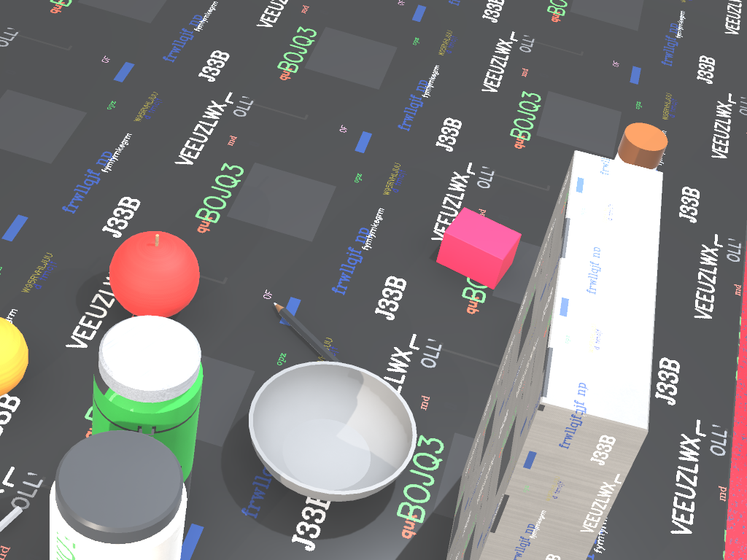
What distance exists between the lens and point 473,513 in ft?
2.660

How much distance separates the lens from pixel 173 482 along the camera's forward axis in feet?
2.545

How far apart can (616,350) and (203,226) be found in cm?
53.7

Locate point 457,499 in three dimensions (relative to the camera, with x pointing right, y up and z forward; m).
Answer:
(0.060, -0.156, 0.961)

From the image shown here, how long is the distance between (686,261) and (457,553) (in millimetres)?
450

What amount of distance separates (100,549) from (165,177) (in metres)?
0.465

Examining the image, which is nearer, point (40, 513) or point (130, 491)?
point (130, 491)

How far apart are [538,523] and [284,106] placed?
2.160ft

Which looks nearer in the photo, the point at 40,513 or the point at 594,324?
the point at 594,324

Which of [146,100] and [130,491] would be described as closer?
[130,491]

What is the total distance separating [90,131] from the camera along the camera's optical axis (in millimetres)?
1182

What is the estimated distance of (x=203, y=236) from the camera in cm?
111.1

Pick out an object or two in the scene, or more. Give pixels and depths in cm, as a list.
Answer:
- bowl (332, 430): 98.3 cm
- block (478, 248): 110.4 cm

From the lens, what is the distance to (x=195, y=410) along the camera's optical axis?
0.832 meters

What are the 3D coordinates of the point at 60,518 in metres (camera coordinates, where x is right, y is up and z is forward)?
(-0.178, -0.136, 0.766)

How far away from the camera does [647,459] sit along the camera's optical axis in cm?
102.0

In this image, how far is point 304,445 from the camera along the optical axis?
970 millimetres

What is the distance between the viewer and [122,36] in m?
1.288
